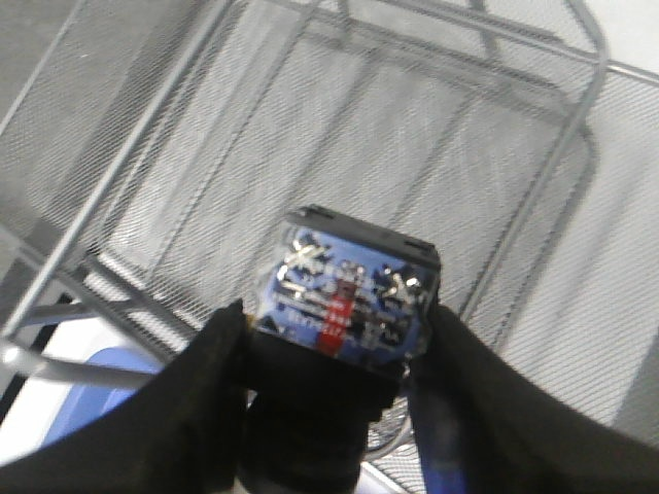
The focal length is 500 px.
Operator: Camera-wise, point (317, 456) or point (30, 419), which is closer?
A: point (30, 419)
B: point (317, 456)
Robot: B
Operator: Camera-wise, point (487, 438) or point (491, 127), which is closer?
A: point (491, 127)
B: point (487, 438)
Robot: B
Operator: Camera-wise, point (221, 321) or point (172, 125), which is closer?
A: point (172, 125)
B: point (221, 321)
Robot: B
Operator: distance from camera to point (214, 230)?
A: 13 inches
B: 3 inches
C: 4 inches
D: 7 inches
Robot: A
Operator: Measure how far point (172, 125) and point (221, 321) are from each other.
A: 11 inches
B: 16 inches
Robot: A
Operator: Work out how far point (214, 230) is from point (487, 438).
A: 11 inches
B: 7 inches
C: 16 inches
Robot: A
